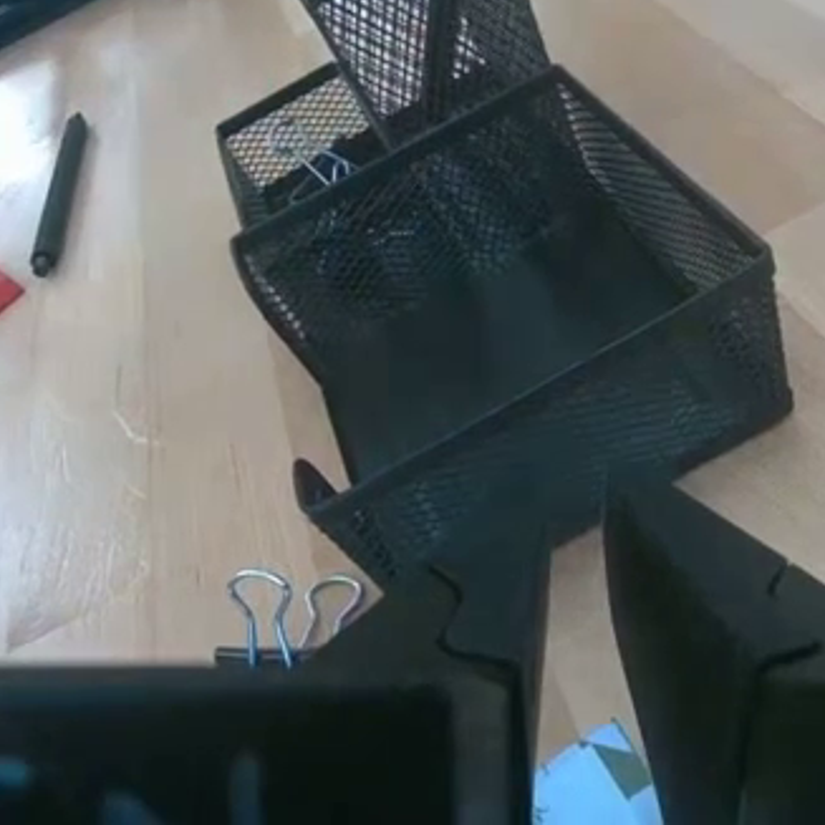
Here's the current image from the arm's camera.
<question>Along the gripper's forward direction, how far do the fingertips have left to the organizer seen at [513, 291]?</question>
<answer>5.8 inches ahead.</answer>
